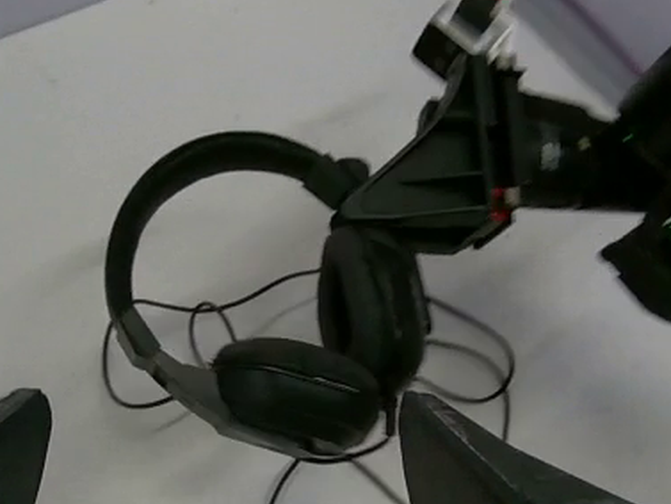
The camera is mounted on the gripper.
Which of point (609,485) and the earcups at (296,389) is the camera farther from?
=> point (609,485)
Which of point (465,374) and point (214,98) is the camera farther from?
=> point (214,98)
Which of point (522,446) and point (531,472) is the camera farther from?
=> point (522,446)
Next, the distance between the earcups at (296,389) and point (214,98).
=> about 38.1cm
